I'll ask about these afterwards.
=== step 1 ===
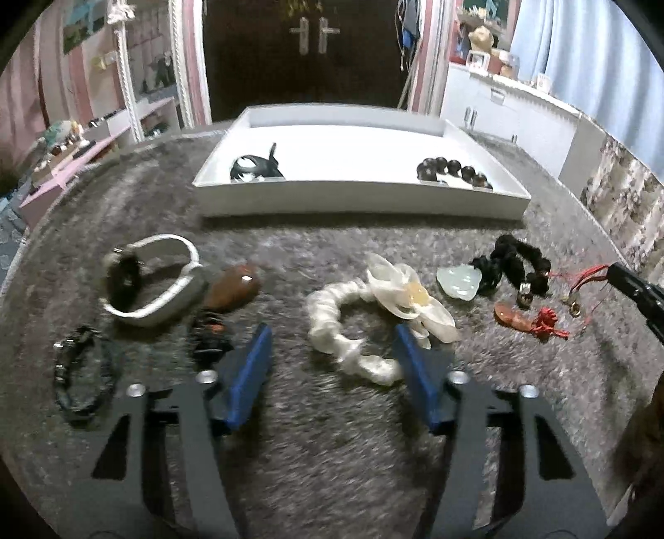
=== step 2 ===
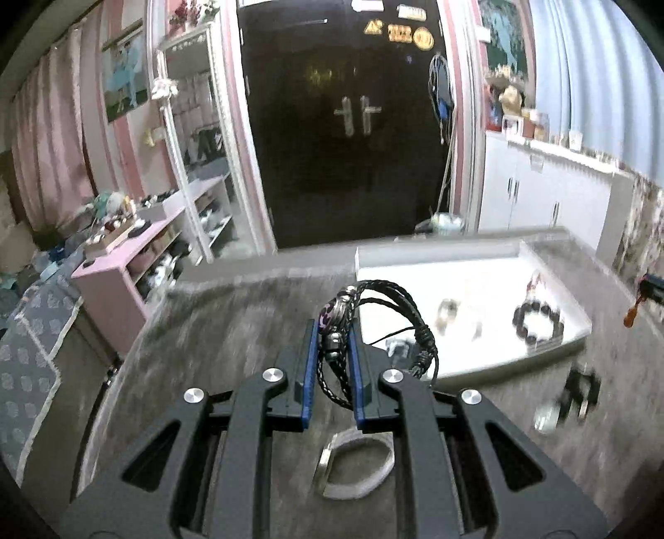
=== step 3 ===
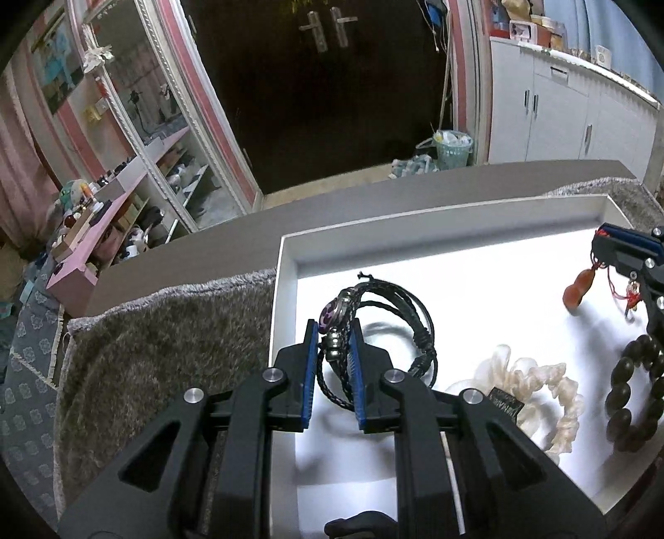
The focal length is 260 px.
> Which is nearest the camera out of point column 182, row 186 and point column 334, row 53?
Point column 334, row 53.
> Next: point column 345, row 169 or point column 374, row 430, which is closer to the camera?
Point column 374, row 430.
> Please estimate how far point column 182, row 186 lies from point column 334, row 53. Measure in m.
Around 1.346 m.
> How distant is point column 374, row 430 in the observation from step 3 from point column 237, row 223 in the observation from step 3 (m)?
Around 0.264 m.
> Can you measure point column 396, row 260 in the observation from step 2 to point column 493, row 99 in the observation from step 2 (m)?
Around 1.575 m.
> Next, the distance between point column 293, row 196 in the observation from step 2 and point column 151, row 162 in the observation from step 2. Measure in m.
Around 1.066 m.
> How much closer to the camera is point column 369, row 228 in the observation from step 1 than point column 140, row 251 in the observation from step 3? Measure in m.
0.898 m.
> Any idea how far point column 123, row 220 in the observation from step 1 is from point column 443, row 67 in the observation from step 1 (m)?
Around 1.798 m.
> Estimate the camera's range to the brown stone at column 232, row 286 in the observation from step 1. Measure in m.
Around 0.149 m.
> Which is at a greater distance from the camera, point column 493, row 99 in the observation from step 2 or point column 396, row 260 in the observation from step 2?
Point column 493, row 99 in the observation from step 2.
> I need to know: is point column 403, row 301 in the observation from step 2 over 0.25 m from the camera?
No.
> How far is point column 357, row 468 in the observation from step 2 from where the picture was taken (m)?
Around 0.178 m.
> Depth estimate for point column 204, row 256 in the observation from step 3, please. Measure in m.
Around 0.252 m.
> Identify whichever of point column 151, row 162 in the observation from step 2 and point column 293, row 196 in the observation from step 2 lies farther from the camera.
Point column 293, row 196 in the observation from step 2.
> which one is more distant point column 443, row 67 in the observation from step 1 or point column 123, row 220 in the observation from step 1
Point column 443, row 67 in the observation from step 1.
